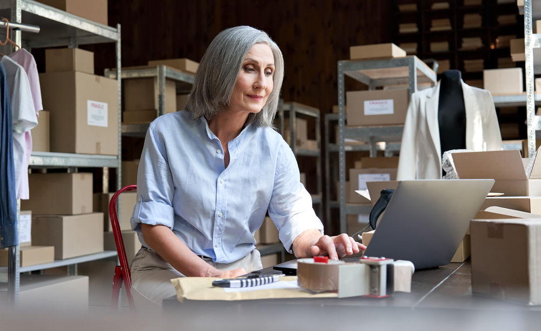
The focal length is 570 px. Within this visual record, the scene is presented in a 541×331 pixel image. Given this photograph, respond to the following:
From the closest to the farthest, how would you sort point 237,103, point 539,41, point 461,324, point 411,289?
point 461,324 → point 411,289 → point 237,103 → point 539,41

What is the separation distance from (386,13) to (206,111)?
5.88 meters

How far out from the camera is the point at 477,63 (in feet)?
21.2

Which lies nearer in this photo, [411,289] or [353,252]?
[411,289]

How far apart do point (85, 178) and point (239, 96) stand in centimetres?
240

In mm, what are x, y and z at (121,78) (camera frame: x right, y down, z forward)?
(-1099, -646, 4191)

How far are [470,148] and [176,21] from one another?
529 cm

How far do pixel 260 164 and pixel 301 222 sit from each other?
0.18 meters

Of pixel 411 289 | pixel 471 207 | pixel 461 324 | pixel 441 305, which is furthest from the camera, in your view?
pixel 471 207

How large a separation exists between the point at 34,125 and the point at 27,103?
5.0 inches

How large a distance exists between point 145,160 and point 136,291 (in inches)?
12.5

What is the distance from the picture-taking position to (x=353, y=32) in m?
6.96

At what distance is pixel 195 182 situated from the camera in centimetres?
139

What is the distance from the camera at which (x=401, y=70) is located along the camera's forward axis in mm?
3895

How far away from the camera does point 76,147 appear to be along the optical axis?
3316mm

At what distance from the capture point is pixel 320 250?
1.21 metres

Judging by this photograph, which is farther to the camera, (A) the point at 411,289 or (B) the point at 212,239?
(B) the point at 212,239

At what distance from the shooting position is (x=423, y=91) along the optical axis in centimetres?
329

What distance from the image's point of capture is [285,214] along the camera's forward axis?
1.48 metres

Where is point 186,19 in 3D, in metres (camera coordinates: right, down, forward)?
(-1.10, -1.91, 7.40)

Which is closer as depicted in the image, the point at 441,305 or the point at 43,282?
the point at 441,305

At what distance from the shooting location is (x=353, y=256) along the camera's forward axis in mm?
1237

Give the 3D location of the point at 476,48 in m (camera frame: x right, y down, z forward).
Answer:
(2.40, -1.36, 6.60)
